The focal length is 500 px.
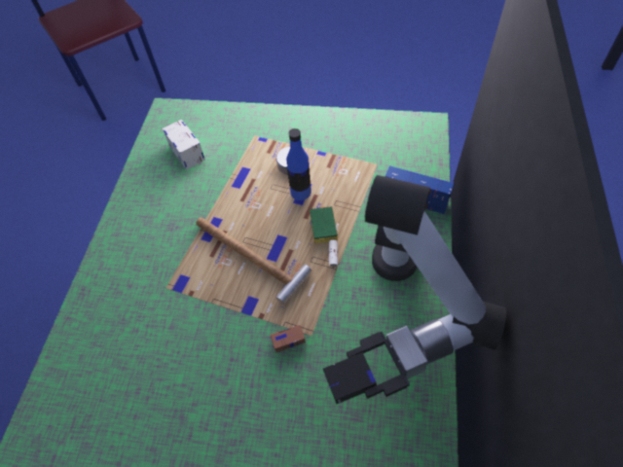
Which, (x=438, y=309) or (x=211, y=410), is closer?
(x=211, y=410)

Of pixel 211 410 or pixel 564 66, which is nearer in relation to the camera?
pixel 564 66

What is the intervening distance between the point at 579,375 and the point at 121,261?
1072mm

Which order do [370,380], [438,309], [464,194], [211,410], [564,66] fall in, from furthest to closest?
[464,194]
[438,309]
[211,410]
[370,380]
[564,66]

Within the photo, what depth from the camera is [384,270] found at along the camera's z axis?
3.945 ft

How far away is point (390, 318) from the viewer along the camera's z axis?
116.9 centimetres

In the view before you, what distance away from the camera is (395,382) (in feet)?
3.105

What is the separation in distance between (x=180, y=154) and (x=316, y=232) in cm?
46.3

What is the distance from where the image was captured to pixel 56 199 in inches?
99.18

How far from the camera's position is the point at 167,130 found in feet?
4.765

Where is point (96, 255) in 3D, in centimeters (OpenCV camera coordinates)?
(-56.7, 5.8, 131.0)

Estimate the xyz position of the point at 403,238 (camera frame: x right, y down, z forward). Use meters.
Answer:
(0.162, 0.009, 0.874)

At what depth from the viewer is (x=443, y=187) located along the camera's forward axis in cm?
126.8

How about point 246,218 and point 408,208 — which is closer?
point 408,208

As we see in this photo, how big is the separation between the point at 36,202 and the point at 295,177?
5.978 ft

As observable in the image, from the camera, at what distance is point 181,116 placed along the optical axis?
159.3 cm

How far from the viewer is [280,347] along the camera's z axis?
3.671 ft

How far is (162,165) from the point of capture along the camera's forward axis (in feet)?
4.844

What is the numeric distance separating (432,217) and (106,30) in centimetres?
207.9

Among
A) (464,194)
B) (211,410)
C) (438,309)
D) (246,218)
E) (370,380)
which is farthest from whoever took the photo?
(464,194)

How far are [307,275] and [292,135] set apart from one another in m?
0.344

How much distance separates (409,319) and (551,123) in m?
0.538

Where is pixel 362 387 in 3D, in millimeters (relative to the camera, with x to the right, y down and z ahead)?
(97, 294, 944)
